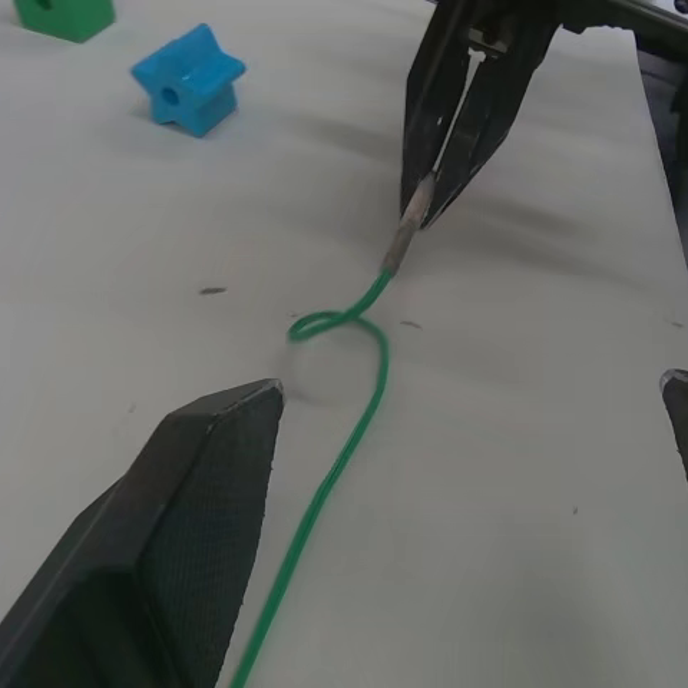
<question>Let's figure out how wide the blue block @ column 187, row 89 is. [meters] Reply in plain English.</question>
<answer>The width across the blue block @ column 187, row 89 works out to 0.038 meters.</answer>
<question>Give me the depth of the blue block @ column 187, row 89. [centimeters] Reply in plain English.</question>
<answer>From the viewpoint of this photo, the blue block @ column 187, row 89 is 20.4 centimeters away.</answer>
